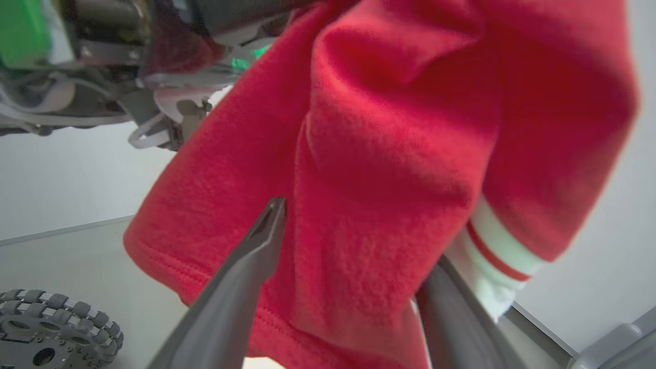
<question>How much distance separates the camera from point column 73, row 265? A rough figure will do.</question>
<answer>57cm</answer>
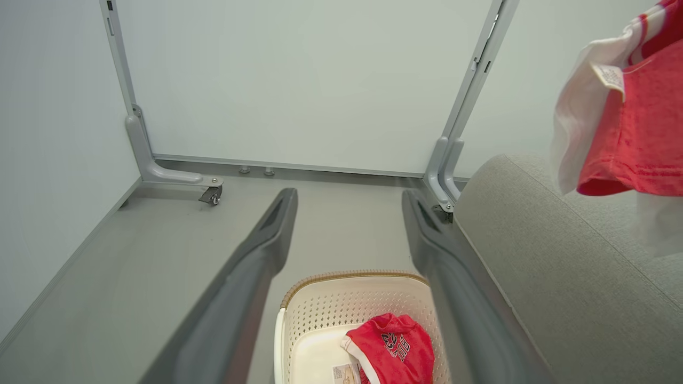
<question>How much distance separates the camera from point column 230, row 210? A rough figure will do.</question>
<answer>78cm</answer>
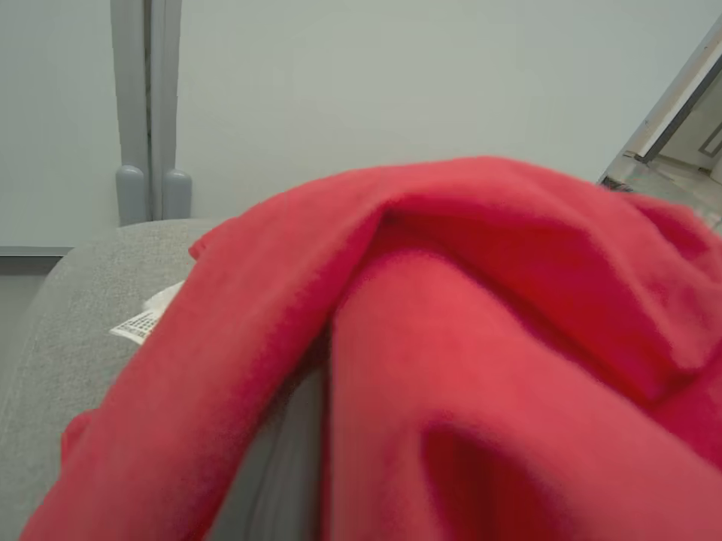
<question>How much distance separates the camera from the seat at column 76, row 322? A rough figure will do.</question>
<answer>21cm</answer>
